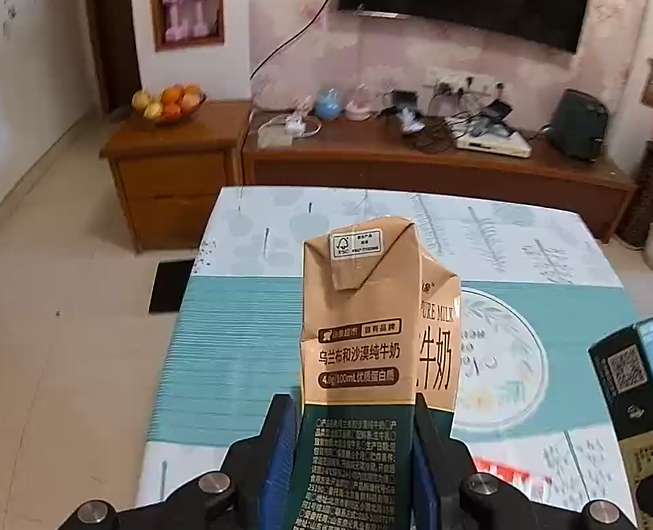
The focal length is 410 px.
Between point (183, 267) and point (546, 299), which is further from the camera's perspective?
point (183, 267)

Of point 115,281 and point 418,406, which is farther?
point 115,281

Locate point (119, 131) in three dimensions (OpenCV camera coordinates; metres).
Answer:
(-0.775, -0.517, 1.339)

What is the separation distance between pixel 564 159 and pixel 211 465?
188.0 cm

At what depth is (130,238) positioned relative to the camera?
1.507 meters

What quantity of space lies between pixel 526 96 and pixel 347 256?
201.2cm

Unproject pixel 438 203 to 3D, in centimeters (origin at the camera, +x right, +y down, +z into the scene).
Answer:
(18.9, -10.8, 67.1)

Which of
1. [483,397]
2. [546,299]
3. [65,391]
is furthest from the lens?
[65,391]

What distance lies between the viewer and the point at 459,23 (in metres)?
1.416

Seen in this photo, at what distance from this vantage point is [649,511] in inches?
4.33

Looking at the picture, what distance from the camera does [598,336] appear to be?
468 mm

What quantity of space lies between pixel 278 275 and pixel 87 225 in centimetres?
162.4

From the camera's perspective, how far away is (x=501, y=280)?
539 millimetres

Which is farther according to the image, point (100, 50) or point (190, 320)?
point (100, 50)

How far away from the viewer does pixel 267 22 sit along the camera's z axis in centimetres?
145.5

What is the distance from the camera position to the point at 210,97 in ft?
5.085

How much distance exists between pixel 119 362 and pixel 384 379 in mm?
1305

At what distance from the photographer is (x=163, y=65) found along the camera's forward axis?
1.424 meters

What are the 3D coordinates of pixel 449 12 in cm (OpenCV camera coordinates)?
(48.4, -105.1, 138.7)

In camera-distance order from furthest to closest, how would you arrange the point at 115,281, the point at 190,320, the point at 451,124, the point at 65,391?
the point at 451,124, the point at 115,281, the point at 65,391, the point at 190,320

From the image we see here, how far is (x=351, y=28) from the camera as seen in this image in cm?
149.2

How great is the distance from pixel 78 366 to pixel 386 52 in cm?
169.1

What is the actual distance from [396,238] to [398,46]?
1.727 metres
